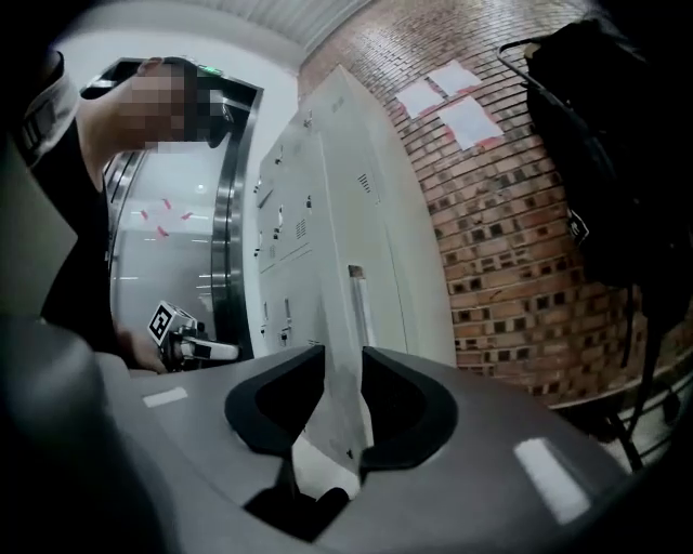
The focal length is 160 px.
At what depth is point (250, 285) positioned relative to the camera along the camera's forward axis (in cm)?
92.1

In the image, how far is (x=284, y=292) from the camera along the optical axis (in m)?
0.702

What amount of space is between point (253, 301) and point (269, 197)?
640mm

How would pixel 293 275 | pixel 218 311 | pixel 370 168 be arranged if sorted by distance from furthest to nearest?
pixel 218 311
pixel 293 275
pixel 370 168

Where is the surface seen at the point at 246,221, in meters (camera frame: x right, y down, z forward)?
(-0.688, -0.359, 0.986)

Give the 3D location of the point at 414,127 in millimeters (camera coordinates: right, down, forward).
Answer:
(322, -707, 596)

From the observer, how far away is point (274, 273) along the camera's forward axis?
77.9cm

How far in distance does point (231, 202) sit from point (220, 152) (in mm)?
711

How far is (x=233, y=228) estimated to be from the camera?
93.4 centimetres

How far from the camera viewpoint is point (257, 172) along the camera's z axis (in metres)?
1.081

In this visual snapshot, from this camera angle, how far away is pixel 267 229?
2.842ft

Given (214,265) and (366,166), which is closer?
(366,166)

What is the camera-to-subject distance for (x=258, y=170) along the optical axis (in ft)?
3.581

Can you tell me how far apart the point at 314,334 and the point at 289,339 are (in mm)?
199

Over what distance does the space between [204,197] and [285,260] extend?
104.8 centimetres

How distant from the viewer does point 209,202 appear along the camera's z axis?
99.8cm

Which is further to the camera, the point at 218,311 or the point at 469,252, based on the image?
the point at 218,311

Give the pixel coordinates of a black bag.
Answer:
(606, 142)
